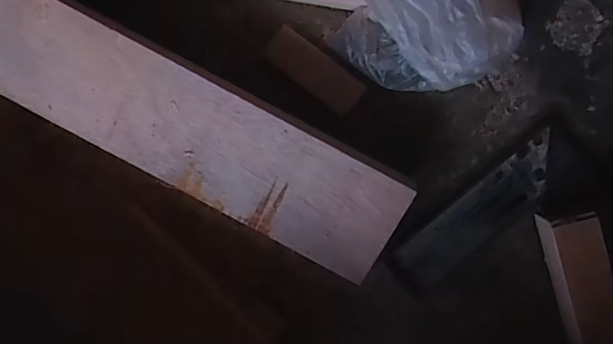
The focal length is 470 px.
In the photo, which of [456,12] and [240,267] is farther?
[240,267]

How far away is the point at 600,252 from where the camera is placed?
30.0 centimetres

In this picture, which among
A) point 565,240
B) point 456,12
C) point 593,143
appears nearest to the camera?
point 456,12

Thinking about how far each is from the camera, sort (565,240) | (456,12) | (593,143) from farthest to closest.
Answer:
1. (593,143)
2. (565,240)
3. (456,12)

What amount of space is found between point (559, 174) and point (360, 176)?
0.485 ft

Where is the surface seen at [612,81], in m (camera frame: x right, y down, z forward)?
(0.217, -0.064, 0.333)

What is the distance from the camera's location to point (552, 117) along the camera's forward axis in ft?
1.109

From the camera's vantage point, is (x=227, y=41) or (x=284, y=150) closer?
(x=284, y=150)

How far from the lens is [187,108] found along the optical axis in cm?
31.5

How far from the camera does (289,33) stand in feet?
1.146

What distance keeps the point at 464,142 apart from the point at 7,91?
32.9cm

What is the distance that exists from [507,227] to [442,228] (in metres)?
0.047

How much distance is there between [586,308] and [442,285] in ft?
0.300

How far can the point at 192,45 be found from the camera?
0.347m

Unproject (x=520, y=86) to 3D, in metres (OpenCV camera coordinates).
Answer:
(0.156, -0.062, 0.342)

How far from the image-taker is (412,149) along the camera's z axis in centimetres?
35.5

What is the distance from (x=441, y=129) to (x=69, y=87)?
265 mm

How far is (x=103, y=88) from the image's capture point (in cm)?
32.1

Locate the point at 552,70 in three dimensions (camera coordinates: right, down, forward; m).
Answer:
(0.178, -0.073, 0.338)

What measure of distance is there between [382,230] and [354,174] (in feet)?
0.141

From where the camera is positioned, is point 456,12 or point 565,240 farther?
point 565,240

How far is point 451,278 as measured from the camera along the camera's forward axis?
344 mm

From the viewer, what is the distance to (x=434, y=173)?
34.7 centimetres
